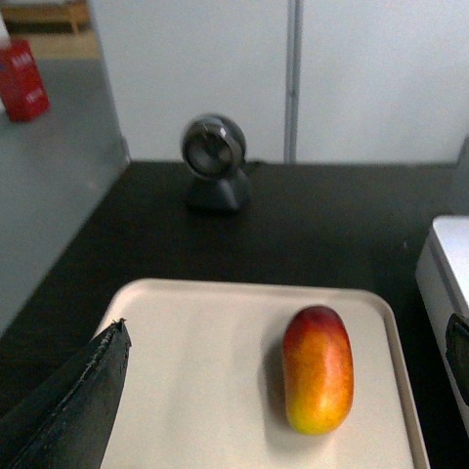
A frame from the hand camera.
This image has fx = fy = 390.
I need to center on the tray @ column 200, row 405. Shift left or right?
Left.
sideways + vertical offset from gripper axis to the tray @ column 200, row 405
The alignment correction needed for the tray @ column 200, row 405 in gripper coordinates is 53 mm to the left and 231 mm down.
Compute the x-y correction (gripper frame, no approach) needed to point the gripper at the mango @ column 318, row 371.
In gripper coordinates, pointing the fingers straight at the mango @ column 318, row 371 calls for a shift of 45 mm to the right and 176 mm down.
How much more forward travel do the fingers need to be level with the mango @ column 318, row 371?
The mango @ column 318, row 371 is 139 mm ahead.
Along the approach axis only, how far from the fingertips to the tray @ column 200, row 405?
149 mm along the approach axis.
